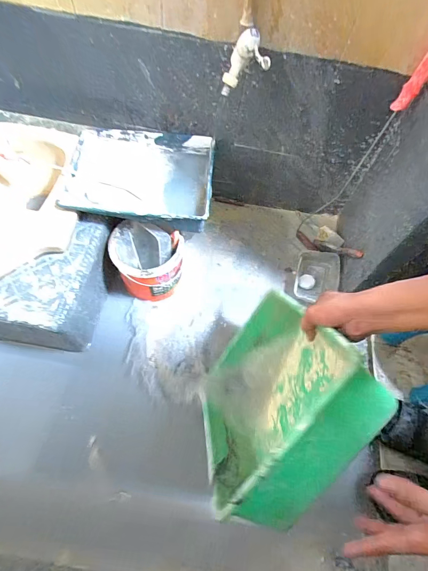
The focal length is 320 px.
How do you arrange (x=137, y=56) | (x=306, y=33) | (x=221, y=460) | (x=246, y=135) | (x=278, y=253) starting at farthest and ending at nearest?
(x=278, y=253)
(x=246, y=135)
(x=137, y=56)
(x=306, y=33)
(x=221, y=460)

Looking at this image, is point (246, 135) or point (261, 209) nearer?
point (246, 135)

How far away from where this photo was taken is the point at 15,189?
3.064ft

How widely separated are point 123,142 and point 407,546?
0.99m

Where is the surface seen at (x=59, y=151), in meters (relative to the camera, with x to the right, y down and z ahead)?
(-0.419, -0.364, 0.862)

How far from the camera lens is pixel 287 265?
3.382 feet

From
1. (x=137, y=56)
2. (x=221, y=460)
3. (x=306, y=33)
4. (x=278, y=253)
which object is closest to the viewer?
(x=221, y=460)

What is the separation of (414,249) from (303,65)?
487 mm

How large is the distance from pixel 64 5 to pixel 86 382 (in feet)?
3.27

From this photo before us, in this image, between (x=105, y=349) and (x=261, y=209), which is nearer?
(x=105, y=349)

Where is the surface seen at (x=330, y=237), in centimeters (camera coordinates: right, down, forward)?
(37.5, -15.4, 102.3)

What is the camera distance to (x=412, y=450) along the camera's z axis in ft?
2.43

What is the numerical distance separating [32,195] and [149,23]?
575 mm

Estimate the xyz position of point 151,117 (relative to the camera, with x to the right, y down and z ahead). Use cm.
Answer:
(-17.9, -48.1, 90.8)

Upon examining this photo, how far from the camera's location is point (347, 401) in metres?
0.42

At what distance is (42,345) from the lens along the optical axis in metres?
0.85

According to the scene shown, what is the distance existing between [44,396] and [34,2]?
1.02 meters

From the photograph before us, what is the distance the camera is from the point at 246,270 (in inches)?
39.94

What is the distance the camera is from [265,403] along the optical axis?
70.8 centimetres

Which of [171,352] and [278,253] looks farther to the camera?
[278,253]

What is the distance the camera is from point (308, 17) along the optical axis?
66.2 cm

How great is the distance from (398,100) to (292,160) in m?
0.31

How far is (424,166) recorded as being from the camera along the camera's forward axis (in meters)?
0.71
